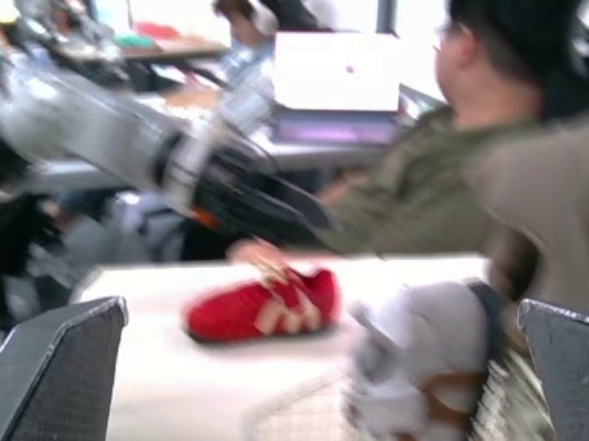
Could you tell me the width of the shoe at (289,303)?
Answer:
Somewhere near 0.060 m.
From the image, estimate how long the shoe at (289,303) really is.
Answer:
Best guess, 0.158 m.
